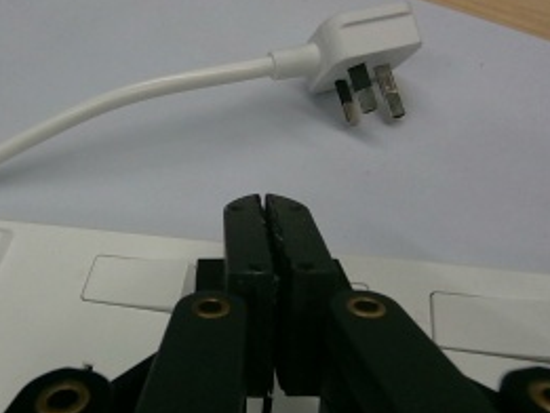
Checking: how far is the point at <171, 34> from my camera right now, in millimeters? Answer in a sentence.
The point at <171, 34> appears at a camera distance of 224 millimeters.
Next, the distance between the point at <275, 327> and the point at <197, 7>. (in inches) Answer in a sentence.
In the real scene, the point at <275, 327> and the point at <197, 7> are separated by 8.1 inches, point to point.
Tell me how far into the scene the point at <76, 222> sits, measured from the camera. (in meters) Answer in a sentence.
Relative to the camera, the point at <76, 222> sits at a depth of 0.160 meters.
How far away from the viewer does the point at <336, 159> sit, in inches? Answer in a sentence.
In this image, the depth of the point at <336, 159> is roughly 6.8 inches.
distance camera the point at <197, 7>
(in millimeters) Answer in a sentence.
Seen from the camera, the point at <197, 7> lies at a depth of 236 millimeters.
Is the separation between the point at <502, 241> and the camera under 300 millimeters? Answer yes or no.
yes
